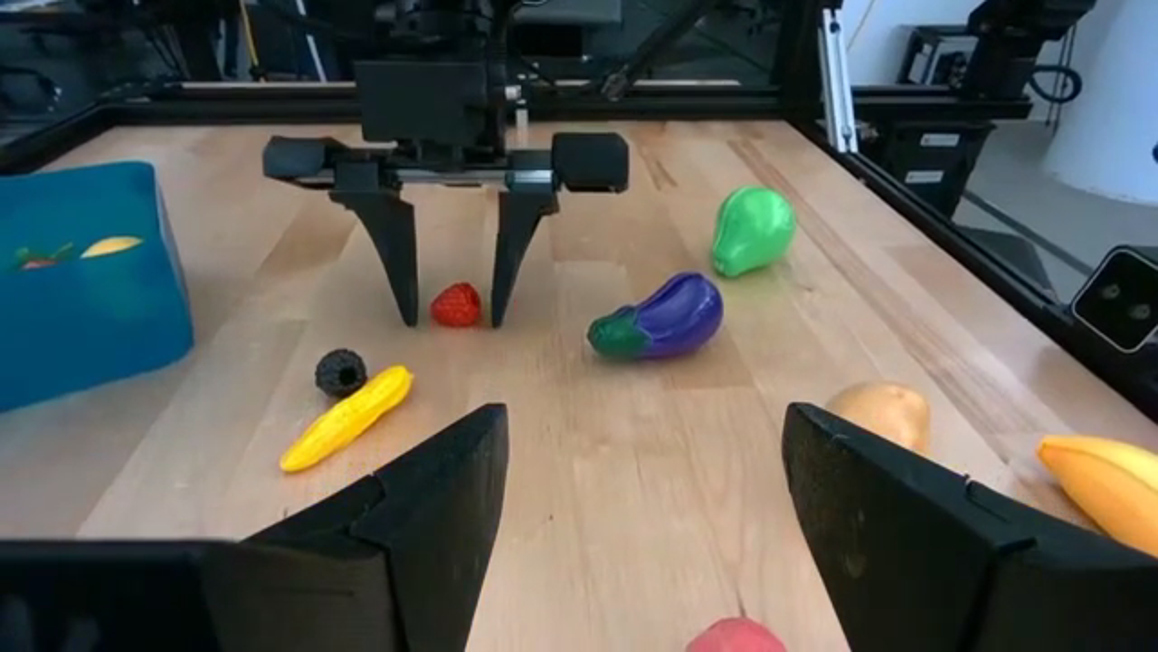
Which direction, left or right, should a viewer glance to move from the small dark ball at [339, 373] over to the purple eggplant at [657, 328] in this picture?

right

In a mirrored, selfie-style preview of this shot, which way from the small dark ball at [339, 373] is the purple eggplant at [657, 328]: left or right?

left

